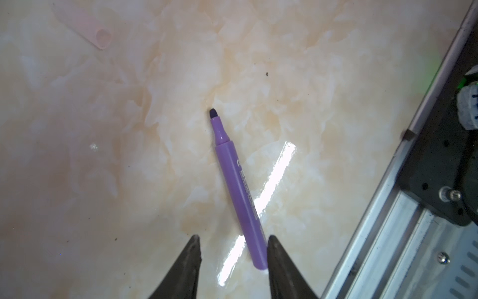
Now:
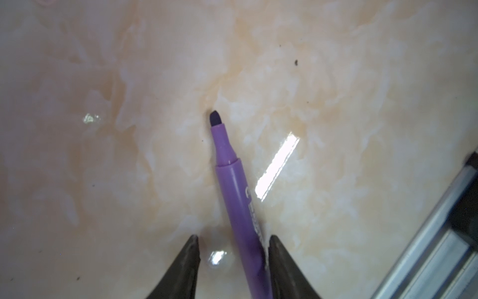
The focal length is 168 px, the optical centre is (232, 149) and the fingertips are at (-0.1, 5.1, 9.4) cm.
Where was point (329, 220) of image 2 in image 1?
[303, 186]
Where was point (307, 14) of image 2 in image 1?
[272, 42]
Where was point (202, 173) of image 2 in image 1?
[205, 154]
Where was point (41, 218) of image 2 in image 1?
[91, 192]
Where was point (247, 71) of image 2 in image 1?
[233, 81]
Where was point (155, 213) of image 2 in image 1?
[173, 186]
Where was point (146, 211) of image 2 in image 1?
[165, 185]
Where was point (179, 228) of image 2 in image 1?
[190, 197]
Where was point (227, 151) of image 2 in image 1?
[222, 134]
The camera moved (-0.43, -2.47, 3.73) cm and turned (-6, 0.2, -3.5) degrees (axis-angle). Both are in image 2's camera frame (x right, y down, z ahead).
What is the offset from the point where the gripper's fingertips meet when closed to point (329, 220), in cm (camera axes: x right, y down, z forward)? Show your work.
Same point in image 1: (303, 186)
Lens distortion: small
Without the rotation = (303, 186) rotated by (6, -0.2, 3.5) degrees = (299, 172)
Disparity in y = 172 - 220 = -48 px
Pixels from centre = 172 - 149 = 23 px
Depth = (focal length * move down - pixels from centre * move ahead) / disparity = (168 * (-2.47) - 23 * 3.73) / (-48) = (-414.96 - 85.79) / (-48) = -500.75 / (-48) = 10.4 cm
Right of the camera ~ 6.0 cm
Down from the camera ~ 4.2 cm
From the fingertips = (right, down, depth) - fingertips = (6.0, 4.2, 10.4) - (-0.1, 5.1, 9.4) = (6.1, -0.9, 1.0) cm
Between the fingers? no
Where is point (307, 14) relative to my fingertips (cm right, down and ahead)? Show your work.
Same point in image 1: (272, 42)
Lens distortion: small, but non-square pixels can throw off triangulation
Depth ~ 9.4 cm
Right of the camera ~ 4.2 cm
Down from the camera ~ -7.1 cm
From the fingertips = (right, down, depth) - fingertips = (4.2, -7.1, 9.4) - (-0.1, 5.1, 9.4) = (4.3, -12.2, 0.0) cm
Between the fingers? no
